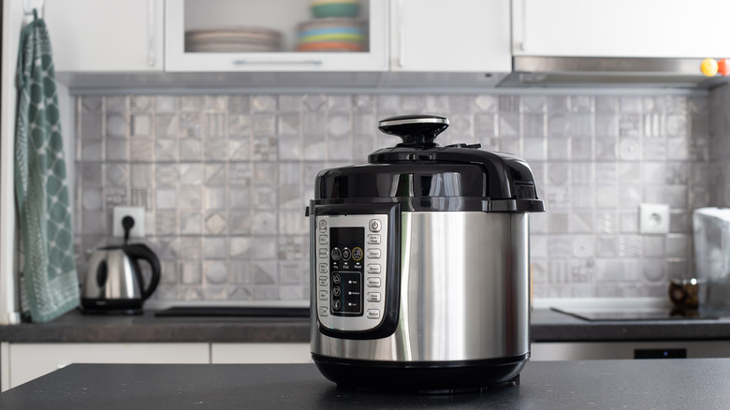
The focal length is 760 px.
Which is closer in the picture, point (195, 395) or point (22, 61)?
point (195, 395)

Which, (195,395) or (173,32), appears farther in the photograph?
(173,32)

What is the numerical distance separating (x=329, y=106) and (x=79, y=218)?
2.92 feet

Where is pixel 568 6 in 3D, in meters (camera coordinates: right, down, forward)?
(0.57, -0.56, 2.15)

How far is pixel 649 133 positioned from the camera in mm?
2520

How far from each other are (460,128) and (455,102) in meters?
0.09

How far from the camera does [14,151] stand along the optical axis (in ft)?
6.77

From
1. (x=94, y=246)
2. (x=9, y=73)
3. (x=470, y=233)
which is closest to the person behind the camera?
(x=470, y=233)

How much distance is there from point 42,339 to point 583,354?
4.60ft

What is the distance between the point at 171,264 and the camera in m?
2.47

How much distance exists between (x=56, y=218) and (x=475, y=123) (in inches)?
51.8

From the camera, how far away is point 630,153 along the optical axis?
2516 mm

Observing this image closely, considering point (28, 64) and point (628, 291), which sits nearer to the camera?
point (28, 64)

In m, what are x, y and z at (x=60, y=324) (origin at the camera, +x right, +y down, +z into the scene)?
(-0.79, 0.31, 1.98)

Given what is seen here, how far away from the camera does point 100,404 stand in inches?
31.0

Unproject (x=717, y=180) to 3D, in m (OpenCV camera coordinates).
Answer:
(1.15, -0.08, 2.48)

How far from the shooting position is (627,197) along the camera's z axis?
8.24ft

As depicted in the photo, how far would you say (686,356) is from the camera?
2.00 m

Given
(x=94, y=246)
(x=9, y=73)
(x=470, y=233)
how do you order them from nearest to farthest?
(x=470, y=233), (x=9, y=73), (x=94, y=246)

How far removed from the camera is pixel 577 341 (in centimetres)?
199

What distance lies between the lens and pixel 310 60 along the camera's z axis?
2.16 m

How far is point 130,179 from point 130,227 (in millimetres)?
168

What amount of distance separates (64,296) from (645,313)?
5.52ft
